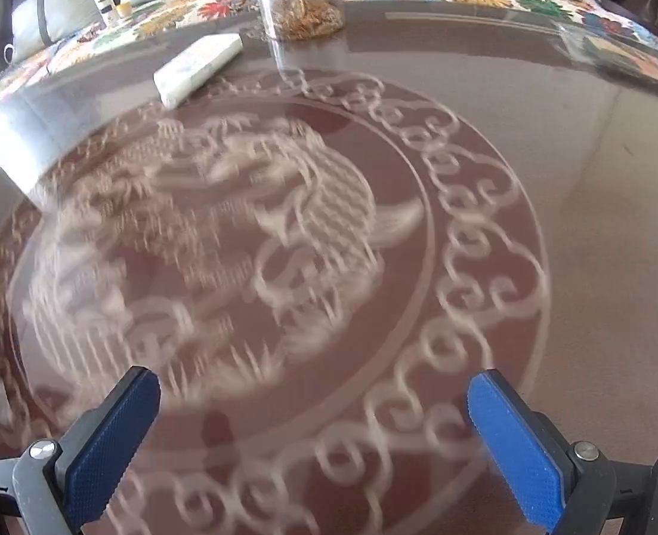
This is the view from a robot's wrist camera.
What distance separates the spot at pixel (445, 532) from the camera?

9.6cm.

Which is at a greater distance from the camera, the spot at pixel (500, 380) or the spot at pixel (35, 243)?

The spot at pixel (35, 243).

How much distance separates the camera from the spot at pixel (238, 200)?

18.5cm.

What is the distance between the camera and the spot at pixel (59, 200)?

21.3cm.

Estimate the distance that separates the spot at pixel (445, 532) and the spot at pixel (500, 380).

5.6cm.

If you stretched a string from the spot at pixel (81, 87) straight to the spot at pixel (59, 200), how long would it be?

23.7cm.

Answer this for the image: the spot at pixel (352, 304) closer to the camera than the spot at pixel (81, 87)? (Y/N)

Y.

